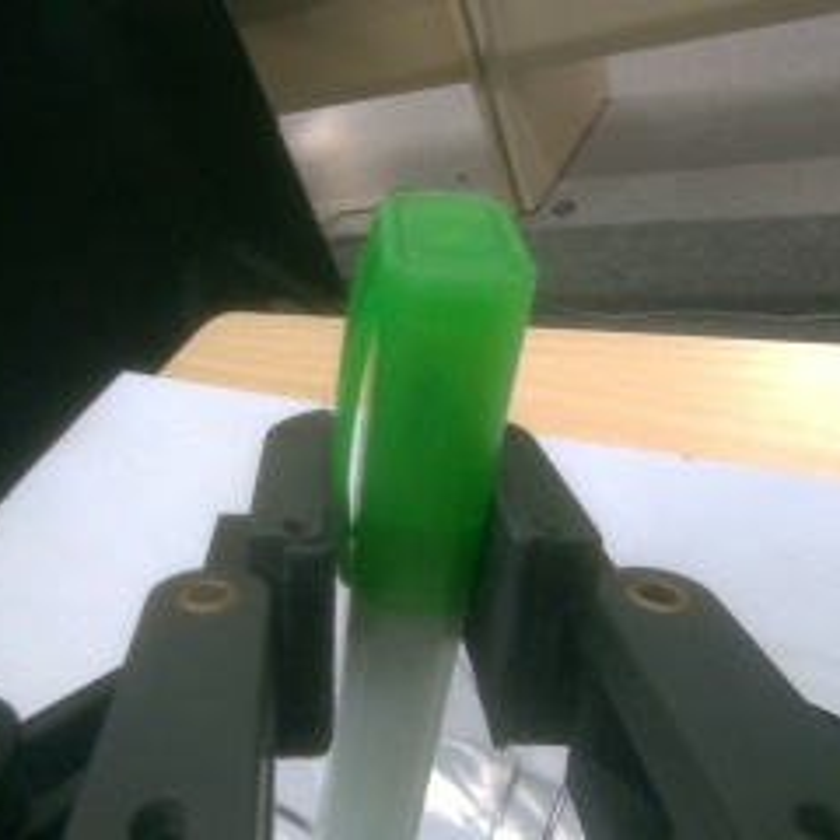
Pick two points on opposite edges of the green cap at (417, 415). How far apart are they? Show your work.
Physical span: about 4.7 cm
Opposite edges: (379, 608), (462, 196)
Span in the image = sqrt((462 - 379)^2 + (608 - 196)^2) = 420 px
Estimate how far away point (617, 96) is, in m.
2.077
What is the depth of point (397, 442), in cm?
7.8
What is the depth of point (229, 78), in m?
1.366
